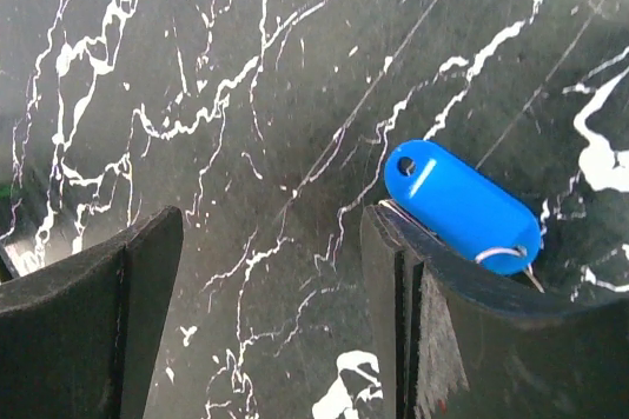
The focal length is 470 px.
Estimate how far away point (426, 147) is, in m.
0.135
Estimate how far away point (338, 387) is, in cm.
17.7
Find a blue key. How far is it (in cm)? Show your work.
Position in the image: (475, 215)
Edge pixels: (389, 156), (534, 259)
Size in pixels = sqrt((534 - 389)^2 + (259 - 156)^2) = 178 px
Physical size: about 4.8 cm
Distance = focal length * physical size / size in pixels = 470 * 4.8 / 178 = 12.7 cm
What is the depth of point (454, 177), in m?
0.129
